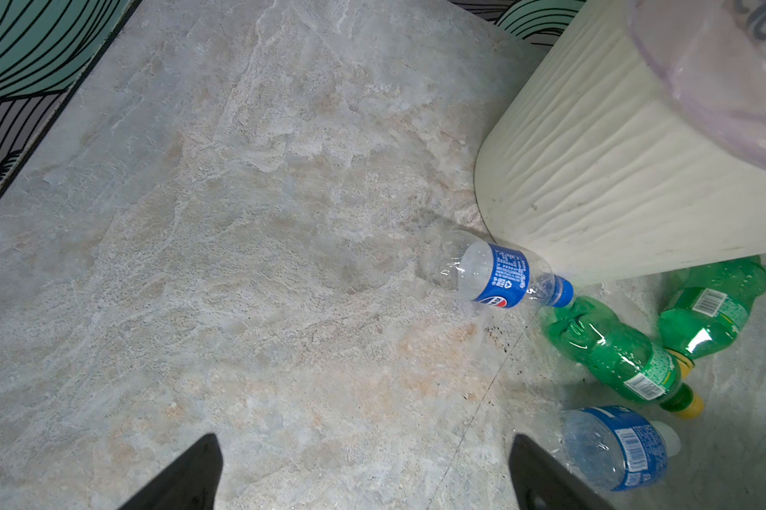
If you ran np.flipud on the photo, which side would the green bottle located at <628, 362> appear on, left or right?
(A) right
(B) left
(A)
Which side edge, left or right, could the green bottle located at <628, 362> reach only after the longer sideways trip?
(A) left
(B) right
(A)
A card covers exactly one half of the image, left or right. Which half must it be if the yellow cap located at <693, 410> is showing?
(A) left
(B) right
(A)
Suppose a grasp at the current spot misses the yellow cap located at <693, 410>. Seen from the camera, which side of the yellow cap located at <693, 410> did the empty grasp land on, left or right?
(A) right
(B) left
(B)
